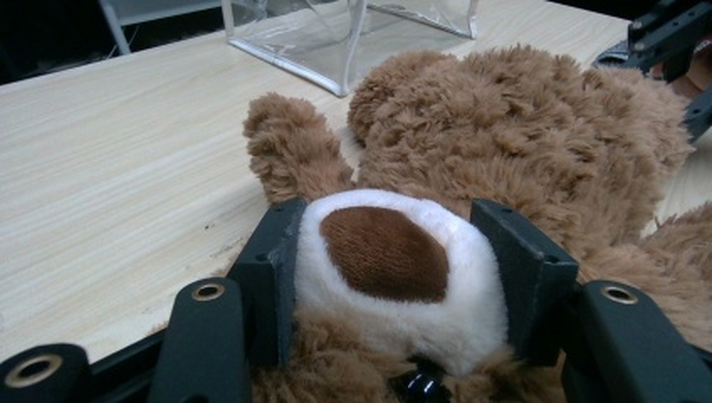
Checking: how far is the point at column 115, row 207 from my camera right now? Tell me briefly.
Estimated at 24.8 centimetres.
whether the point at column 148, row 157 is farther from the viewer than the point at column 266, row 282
Yes
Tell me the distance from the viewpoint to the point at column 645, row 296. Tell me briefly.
6.5 centimetres.
